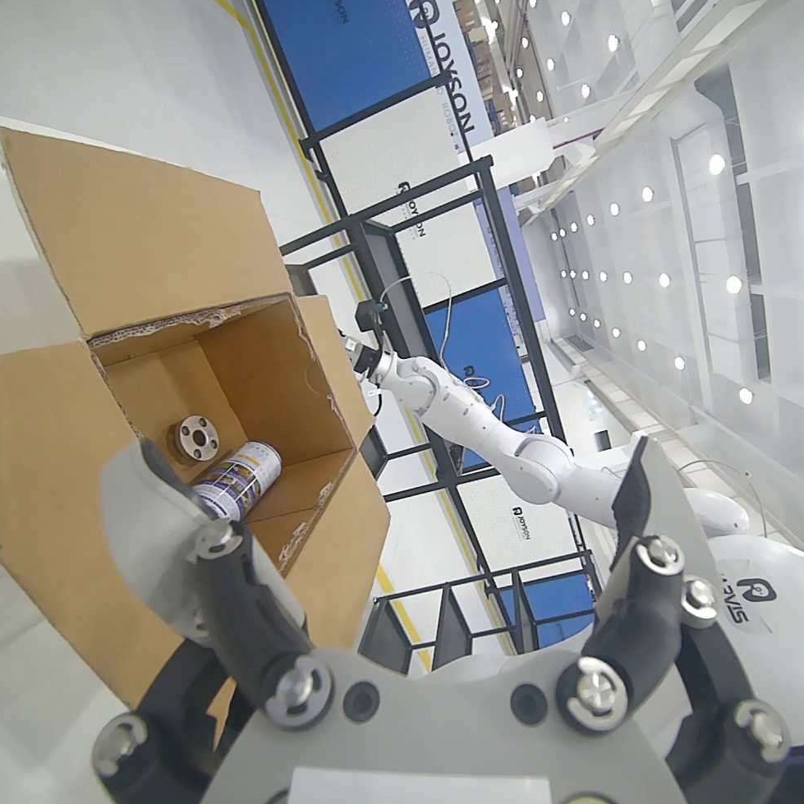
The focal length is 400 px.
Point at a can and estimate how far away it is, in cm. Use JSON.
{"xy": [242, 476], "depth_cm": 46.0}
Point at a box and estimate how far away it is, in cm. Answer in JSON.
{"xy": [169, 272], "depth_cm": 29.9}
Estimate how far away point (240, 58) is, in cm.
221.9
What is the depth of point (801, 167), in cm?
338.5
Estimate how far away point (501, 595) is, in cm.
368.8
